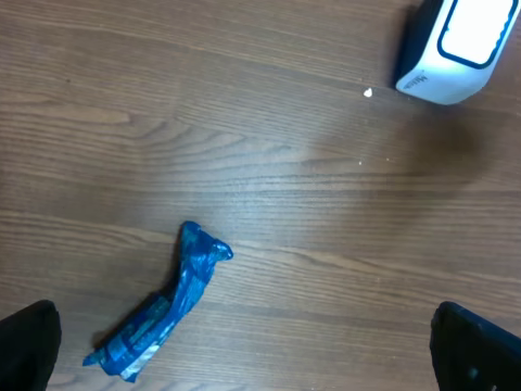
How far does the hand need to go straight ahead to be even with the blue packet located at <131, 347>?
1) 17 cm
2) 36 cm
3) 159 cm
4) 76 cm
1
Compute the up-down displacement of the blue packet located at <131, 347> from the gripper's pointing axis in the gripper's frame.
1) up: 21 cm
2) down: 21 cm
2
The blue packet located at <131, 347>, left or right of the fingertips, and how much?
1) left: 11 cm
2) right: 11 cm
1
